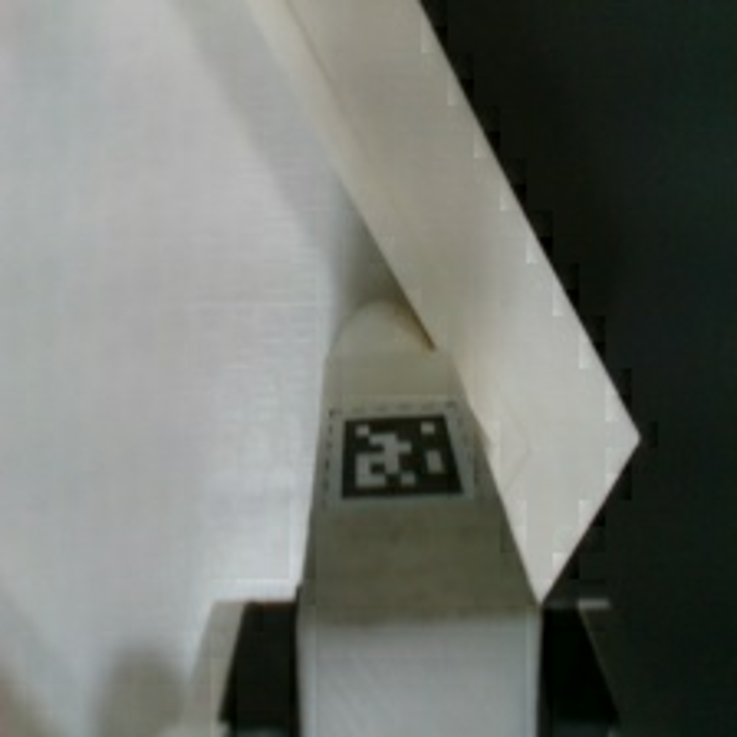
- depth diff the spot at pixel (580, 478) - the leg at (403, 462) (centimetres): 5.1
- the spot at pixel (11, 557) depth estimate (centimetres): 16.0
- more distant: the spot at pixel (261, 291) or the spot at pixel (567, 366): spot at pixel (261, 291)
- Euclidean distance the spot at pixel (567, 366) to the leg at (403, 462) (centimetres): 6.4
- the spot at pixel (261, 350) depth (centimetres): 15.2
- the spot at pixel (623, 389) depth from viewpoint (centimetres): 16.0
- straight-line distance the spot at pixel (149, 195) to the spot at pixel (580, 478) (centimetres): 12.3
